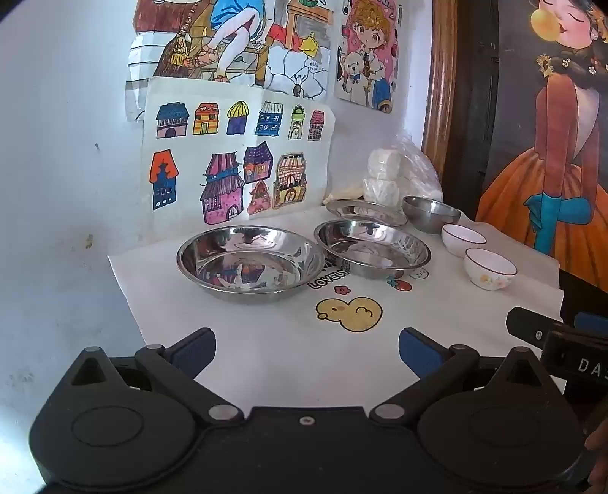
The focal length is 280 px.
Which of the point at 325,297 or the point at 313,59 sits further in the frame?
the point at 313,59

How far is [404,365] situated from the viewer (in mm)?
218

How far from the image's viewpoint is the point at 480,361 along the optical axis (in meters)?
0.081

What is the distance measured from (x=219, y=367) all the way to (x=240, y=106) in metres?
0.363

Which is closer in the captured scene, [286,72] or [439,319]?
[439,319]

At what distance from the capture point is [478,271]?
0.339 m

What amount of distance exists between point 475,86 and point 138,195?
1018 millimetres

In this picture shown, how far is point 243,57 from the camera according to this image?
0.338 metres

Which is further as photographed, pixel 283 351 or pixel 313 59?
pixel 313 59

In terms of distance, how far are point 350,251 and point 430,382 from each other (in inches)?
12.87

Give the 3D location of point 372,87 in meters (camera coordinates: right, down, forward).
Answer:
(0.156, -0.415, 0.574)

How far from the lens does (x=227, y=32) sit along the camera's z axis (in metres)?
0.299

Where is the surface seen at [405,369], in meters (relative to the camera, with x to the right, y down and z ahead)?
(0.083, 0.090, 0.215)

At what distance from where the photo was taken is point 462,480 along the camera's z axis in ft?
0.111

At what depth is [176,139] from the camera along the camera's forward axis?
329 millimetres

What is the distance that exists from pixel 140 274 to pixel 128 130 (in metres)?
0.181

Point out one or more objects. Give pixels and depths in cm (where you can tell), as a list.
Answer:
- steel bowl (431, 212)
- cloth (288, 353): 22.3 cm

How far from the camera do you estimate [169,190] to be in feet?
1.162
